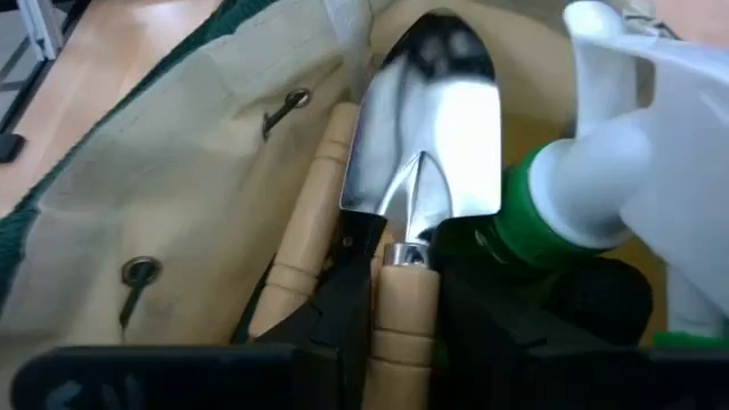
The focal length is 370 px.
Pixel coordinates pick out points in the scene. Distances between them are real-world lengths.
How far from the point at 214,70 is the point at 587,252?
4.36 inches

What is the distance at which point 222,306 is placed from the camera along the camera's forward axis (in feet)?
0.379

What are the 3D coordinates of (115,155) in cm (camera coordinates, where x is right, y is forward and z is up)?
(-6.0, 8.7, 1.3)

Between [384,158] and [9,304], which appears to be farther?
[384,158]

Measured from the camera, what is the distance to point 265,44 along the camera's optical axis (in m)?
0.111

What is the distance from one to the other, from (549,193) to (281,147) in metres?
0.082

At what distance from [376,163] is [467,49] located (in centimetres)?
4.3

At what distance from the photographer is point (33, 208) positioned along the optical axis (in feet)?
0.256

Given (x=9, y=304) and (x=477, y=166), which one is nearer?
(x=9, y=304)

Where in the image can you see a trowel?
(424, 177)

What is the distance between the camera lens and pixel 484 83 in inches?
4.17

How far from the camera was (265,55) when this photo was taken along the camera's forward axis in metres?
0.111

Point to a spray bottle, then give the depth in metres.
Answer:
(592, 171), 0.085 metres

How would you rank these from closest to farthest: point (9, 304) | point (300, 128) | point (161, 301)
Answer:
point (9, 304)
point (161, 301)
point (300, 128)

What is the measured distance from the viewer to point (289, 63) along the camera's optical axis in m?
0.116

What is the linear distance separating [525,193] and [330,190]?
5.8 centimetres

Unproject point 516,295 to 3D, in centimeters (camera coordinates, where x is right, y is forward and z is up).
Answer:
(3.2, 7.8, -1.8)

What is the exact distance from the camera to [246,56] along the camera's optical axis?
0.108 m

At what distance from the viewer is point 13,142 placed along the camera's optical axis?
0.295 metres
